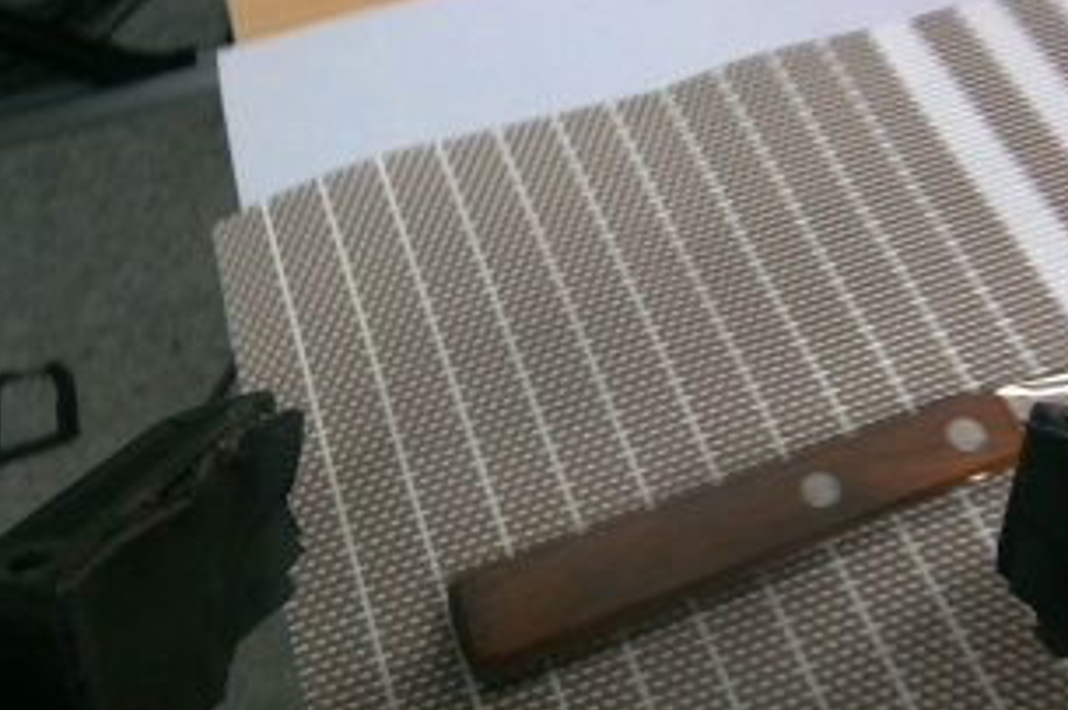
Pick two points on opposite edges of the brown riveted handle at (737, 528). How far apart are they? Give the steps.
Actual span ≈ 1.4 cm
Edges: (721, 484), (752, 569)
Span in pixels = √((752 − 721)² + (569 − 484)²) = 90 px
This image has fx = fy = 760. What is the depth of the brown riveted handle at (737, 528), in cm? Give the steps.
Distance = focal length × actual span ÷ span in pixels = 760 × 1.4 ÷ 90 = 11.8 cm
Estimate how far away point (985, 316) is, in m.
0.142
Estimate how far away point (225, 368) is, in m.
0.835
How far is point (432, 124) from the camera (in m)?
0.164
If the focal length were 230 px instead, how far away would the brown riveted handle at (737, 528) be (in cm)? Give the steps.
Distance = focal length × actual span ÷ span in pixels = 230 × 1.4 ÷ 90 = 3.6 cm
